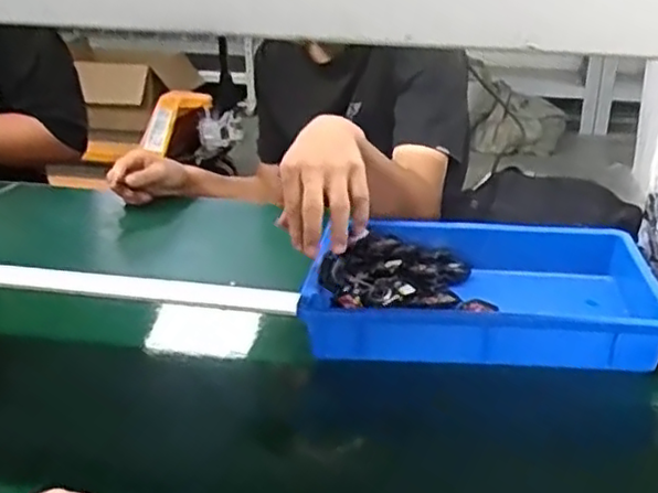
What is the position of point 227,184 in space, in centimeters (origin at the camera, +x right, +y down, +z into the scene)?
(-17.5, -10.8, 131.8)

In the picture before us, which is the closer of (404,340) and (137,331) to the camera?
(404,340)

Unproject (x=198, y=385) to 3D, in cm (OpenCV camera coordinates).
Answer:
(-28.1, 30.1, 162.7)

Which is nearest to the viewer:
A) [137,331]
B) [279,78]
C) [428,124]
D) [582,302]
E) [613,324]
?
[613,324]

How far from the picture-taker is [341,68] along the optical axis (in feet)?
3.943

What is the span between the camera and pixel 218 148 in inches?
113.97

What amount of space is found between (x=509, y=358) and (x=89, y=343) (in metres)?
0.868

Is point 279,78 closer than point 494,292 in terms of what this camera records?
No

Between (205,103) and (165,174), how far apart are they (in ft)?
5.815

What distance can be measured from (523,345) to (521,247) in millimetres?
224

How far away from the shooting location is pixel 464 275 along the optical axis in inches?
34.30

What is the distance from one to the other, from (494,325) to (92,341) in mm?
840

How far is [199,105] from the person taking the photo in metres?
2.901

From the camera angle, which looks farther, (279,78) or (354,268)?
(279,78)

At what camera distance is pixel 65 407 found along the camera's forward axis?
57.53 inches

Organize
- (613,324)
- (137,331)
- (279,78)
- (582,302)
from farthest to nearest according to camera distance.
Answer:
(137,331)
(279,78)
(582,302)
(613,324)

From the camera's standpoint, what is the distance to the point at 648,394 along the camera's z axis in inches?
28.98

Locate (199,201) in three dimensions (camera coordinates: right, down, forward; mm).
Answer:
(-219, -77, 1288)

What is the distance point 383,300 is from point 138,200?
20.79 inches

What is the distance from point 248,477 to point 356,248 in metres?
0.493

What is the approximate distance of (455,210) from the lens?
3.806ft

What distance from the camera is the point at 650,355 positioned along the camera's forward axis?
0.684 m

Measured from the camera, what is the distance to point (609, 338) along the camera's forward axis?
685 mm
